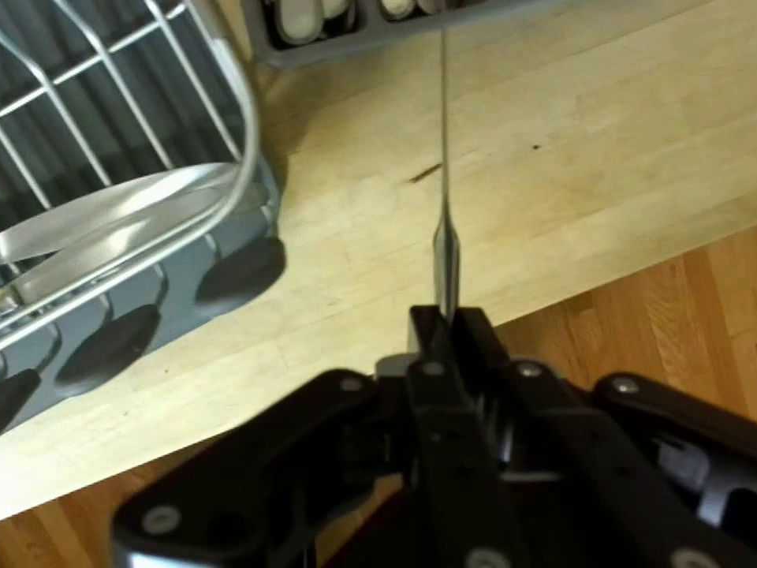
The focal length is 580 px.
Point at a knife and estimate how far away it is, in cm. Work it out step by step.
Location: (47, 231)
Endpoints: (23, 220), (36, 256)
Apparent size = √((36 − 23)² + (256 − 220)²) = 38 px
Actual size ≈ 1.7 cm
Depth = focal length × actual size / apparent size = 580 × 1.7 / 38 = 25.9 cm
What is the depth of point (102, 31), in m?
0.274
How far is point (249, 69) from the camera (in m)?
0.318
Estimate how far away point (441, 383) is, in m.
0.123
